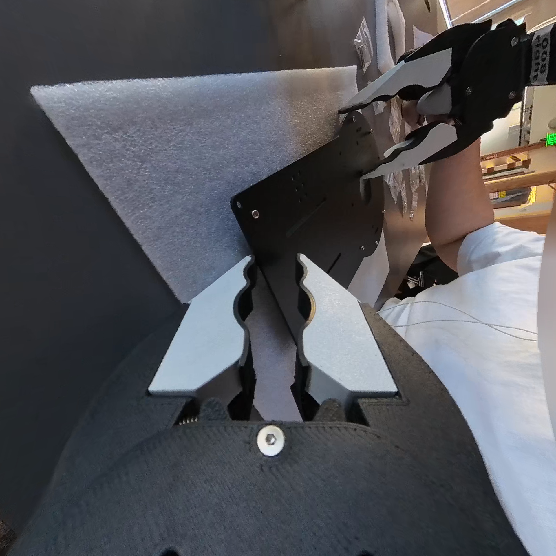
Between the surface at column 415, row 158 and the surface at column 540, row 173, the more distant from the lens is the surface at column 540, row 173.
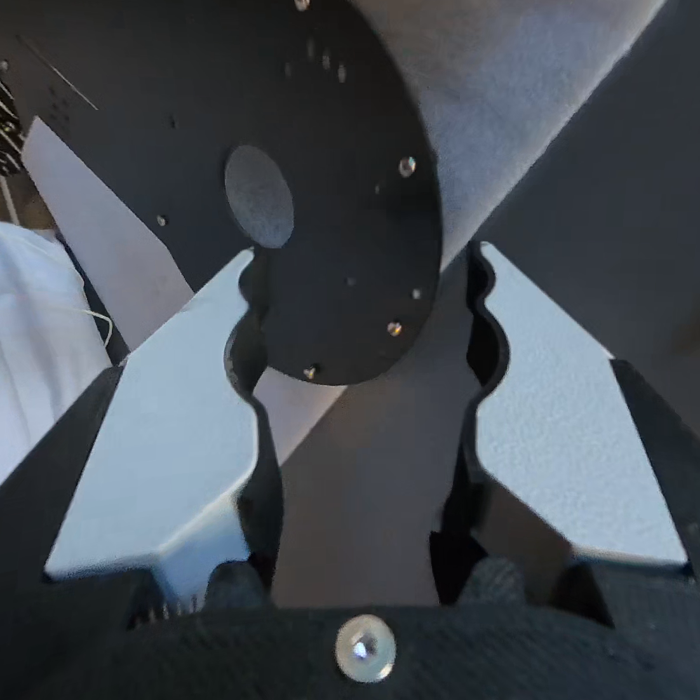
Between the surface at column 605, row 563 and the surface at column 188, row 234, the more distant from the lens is the surface at column 188, row 234.
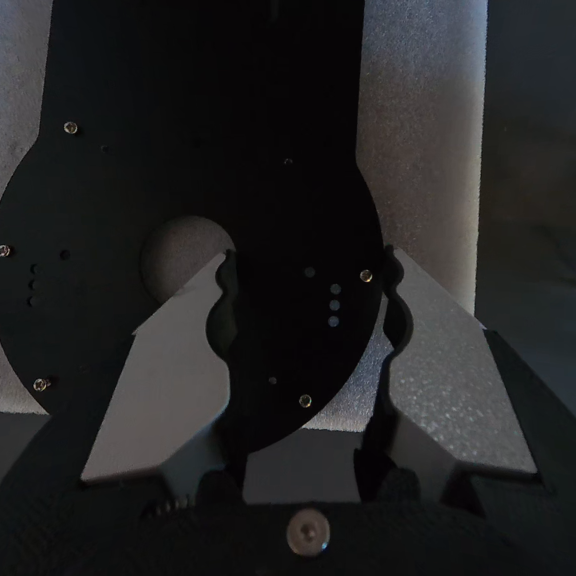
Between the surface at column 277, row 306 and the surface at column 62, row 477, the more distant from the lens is the surface at column 277, row 306.
